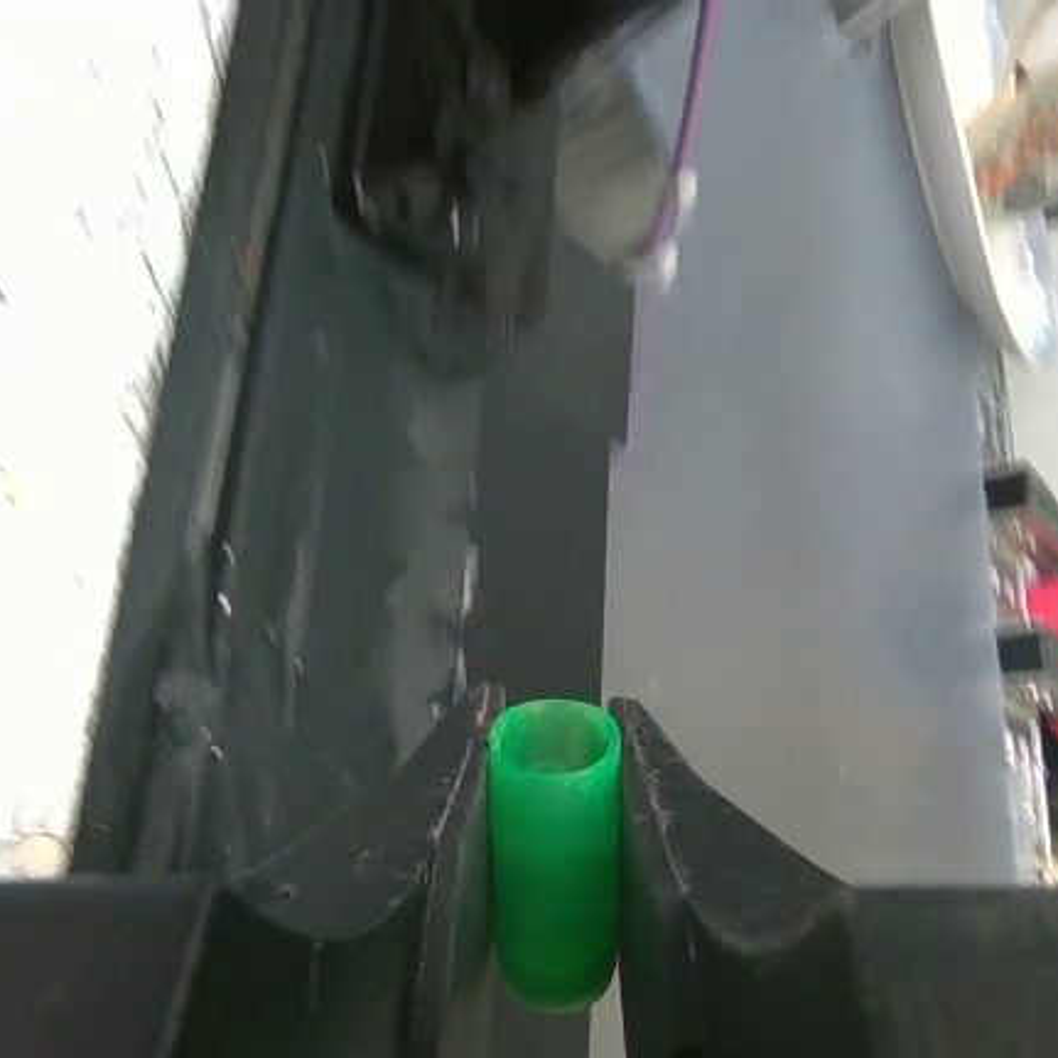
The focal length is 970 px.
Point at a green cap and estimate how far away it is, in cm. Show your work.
Position in the image: (560, 853)
Edges: (554, 700), (554, 1010)
Apparent size = 1010 - 700 = 310 px
Real size ~ 3.7 cm
Distance = focal length * real size / apparent size = 970 * 3.7 / 310 = 11.6 cm
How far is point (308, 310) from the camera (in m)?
0.219
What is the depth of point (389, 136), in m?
0.241
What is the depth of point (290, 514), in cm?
20.7
